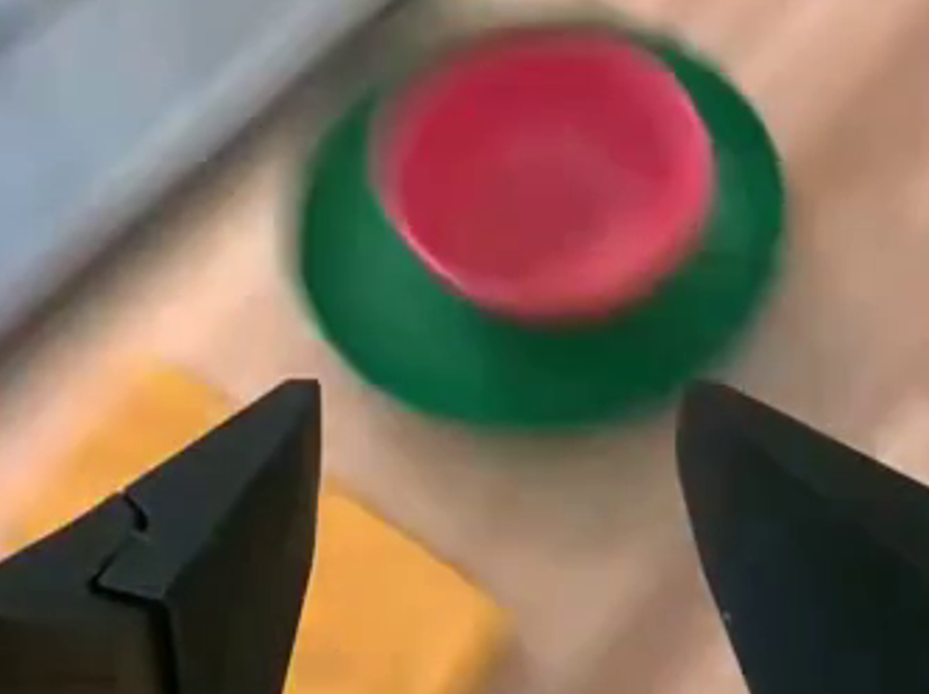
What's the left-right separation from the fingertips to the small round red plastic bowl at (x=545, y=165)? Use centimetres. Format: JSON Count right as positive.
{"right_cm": 4.5}

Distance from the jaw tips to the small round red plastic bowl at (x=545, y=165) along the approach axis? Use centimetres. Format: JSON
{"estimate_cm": 36.4}

